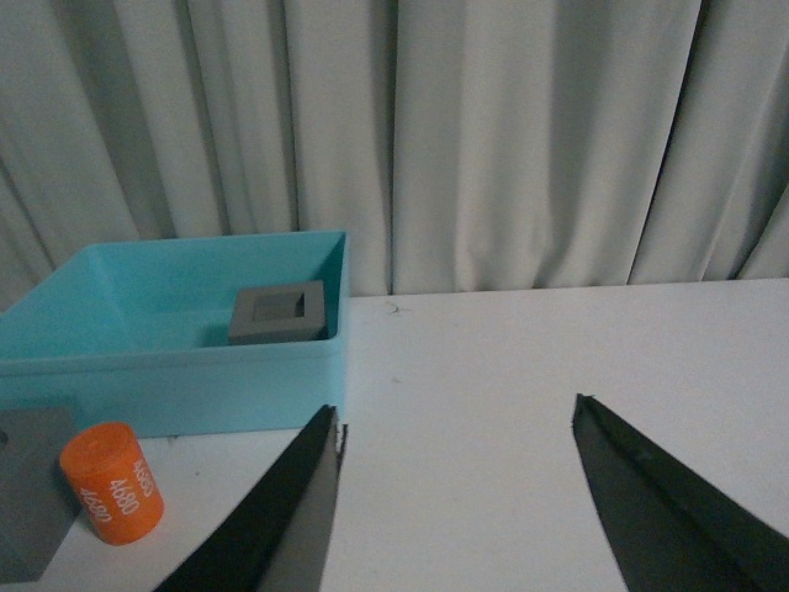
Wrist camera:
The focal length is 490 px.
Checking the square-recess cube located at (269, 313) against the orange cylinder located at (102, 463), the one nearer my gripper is the orange cylinder.
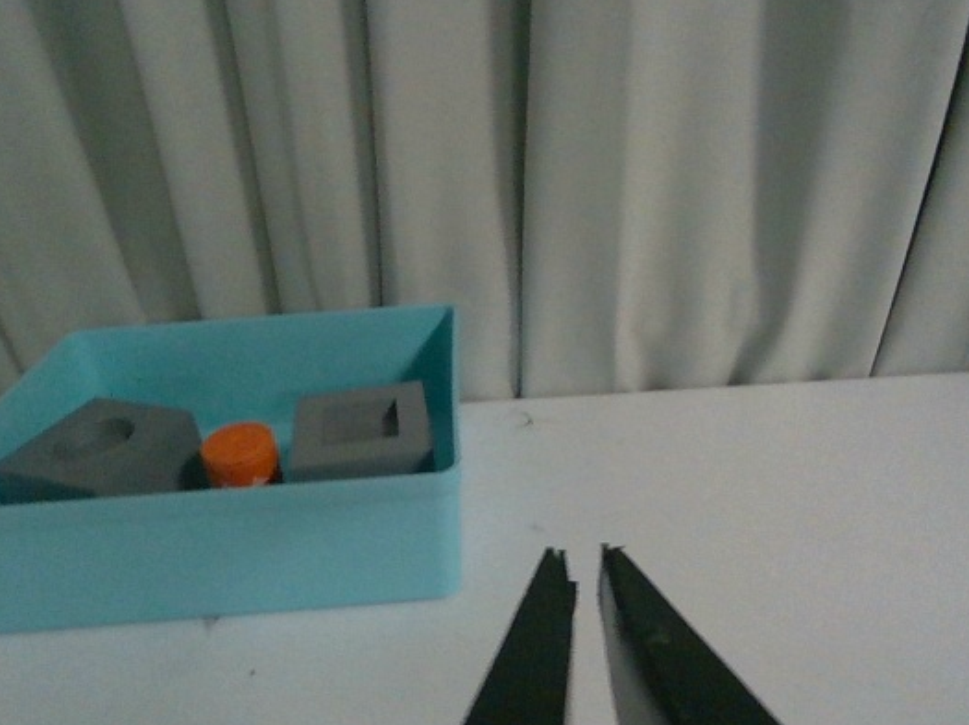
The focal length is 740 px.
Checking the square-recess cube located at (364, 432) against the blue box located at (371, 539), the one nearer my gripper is the blue box.
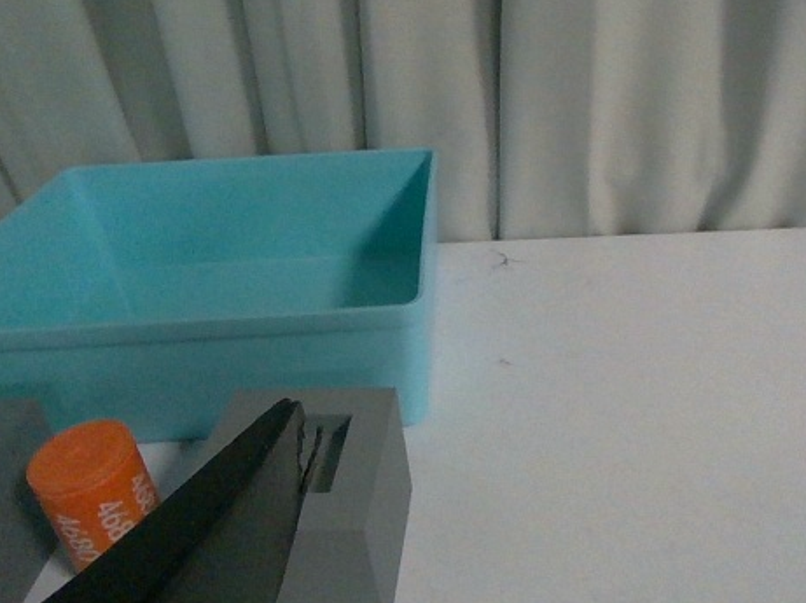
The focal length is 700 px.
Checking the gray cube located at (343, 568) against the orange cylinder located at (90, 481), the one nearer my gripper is the gray cube.
